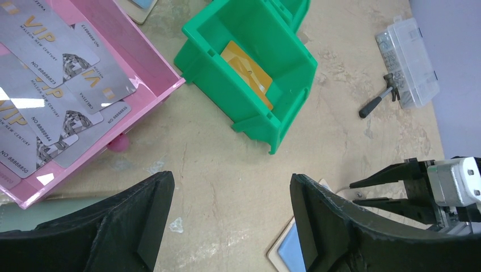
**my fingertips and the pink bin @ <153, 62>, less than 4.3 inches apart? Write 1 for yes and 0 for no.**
0

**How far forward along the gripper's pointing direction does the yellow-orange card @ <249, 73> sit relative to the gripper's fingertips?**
8.7 inches

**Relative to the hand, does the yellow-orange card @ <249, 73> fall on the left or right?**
right

